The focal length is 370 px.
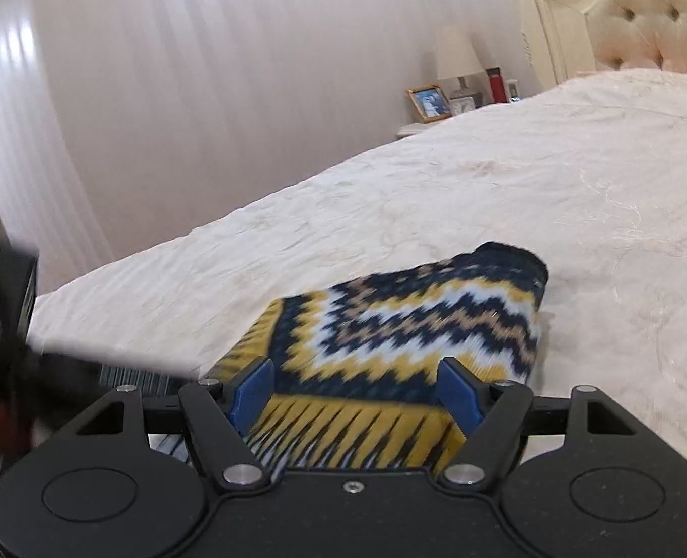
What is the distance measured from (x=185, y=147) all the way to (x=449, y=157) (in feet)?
3.159

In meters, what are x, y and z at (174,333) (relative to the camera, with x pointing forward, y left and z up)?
(0.370, 0.180, -0.057)

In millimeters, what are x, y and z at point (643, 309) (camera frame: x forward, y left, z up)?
(200, -208, -21)

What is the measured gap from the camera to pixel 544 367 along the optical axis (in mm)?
199

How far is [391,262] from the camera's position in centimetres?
36.7

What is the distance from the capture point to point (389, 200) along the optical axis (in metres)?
0.501

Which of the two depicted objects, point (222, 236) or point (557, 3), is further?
point (557, 3)

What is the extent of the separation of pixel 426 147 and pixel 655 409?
0.616 meters

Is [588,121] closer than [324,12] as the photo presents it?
Yes

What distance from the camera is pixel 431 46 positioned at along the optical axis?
4.335 feet

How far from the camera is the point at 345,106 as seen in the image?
51.69 inches

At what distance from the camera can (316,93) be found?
1266 mm

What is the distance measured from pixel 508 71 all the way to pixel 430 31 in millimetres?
379

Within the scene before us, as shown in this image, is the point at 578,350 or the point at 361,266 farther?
the point at 361,266

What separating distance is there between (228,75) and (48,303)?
976 millimetres

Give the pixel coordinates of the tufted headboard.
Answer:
(674,8)

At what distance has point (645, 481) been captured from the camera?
0.140ft

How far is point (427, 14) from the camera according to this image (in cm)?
126.1
